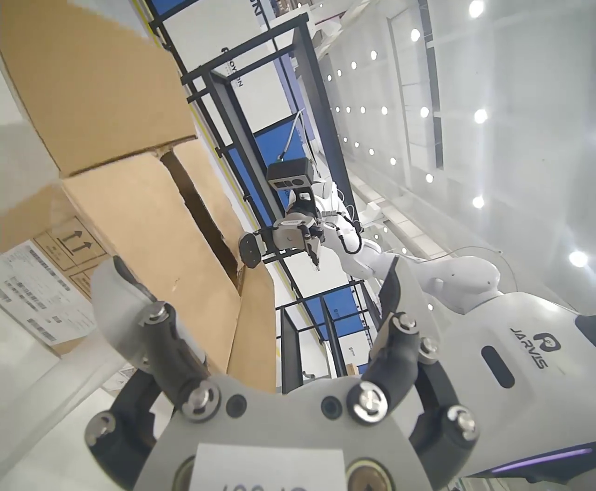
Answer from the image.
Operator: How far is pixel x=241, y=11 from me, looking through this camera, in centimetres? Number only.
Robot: 209
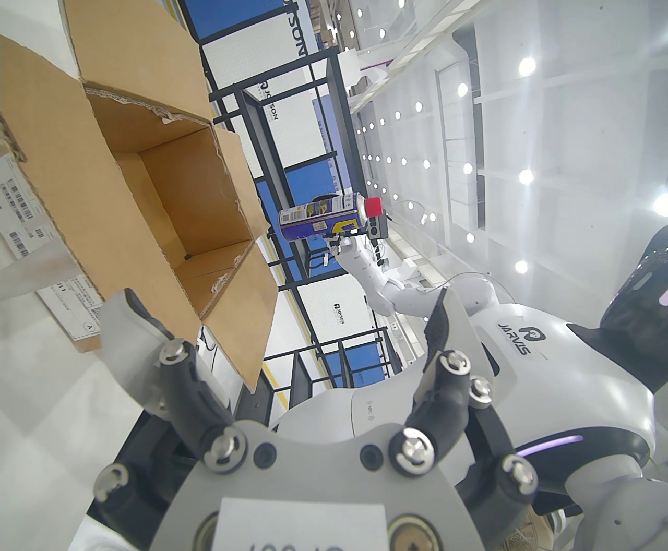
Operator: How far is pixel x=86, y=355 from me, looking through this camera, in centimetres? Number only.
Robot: 28
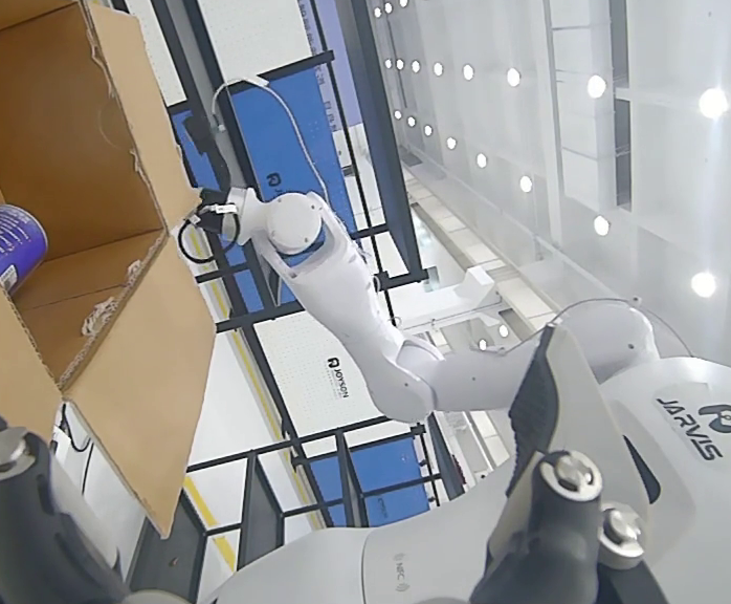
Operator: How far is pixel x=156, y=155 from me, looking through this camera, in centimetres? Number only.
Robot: 53
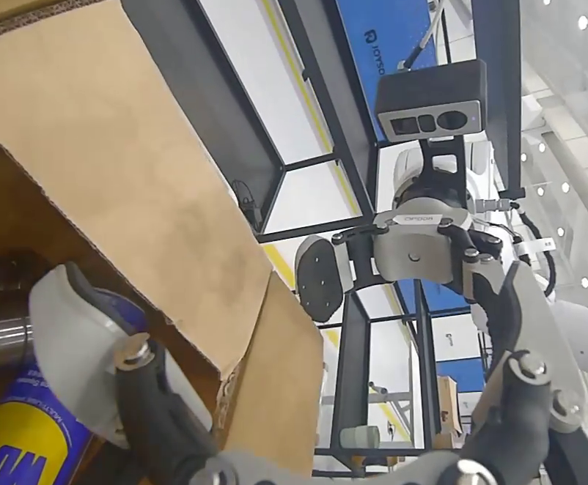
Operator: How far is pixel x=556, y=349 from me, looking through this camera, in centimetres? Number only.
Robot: 9
